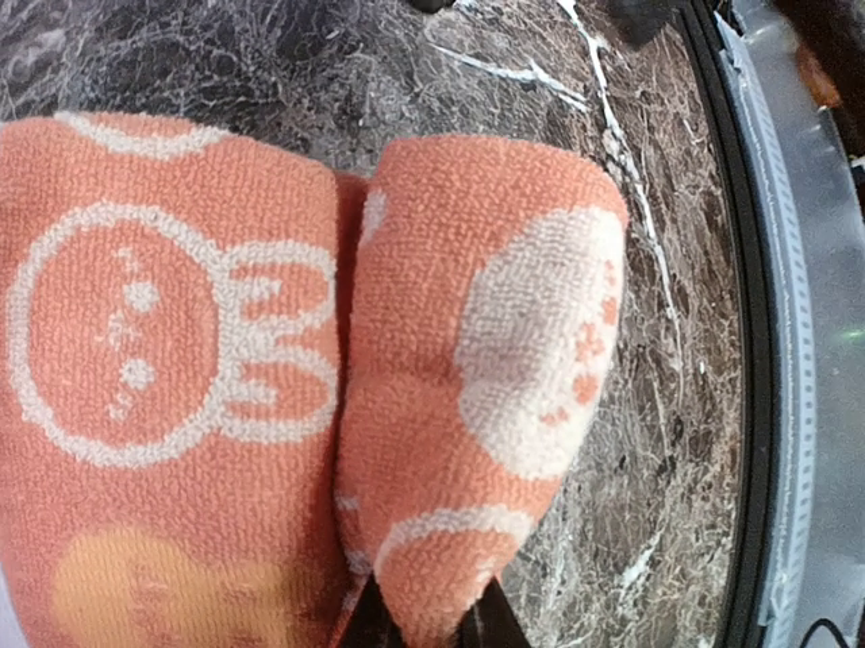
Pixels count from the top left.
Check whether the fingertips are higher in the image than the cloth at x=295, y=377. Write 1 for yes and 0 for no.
0
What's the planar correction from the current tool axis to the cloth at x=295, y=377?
left by 2.5 centimetres / up by 4.5 centimetres
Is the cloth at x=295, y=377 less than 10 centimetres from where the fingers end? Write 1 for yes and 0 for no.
1
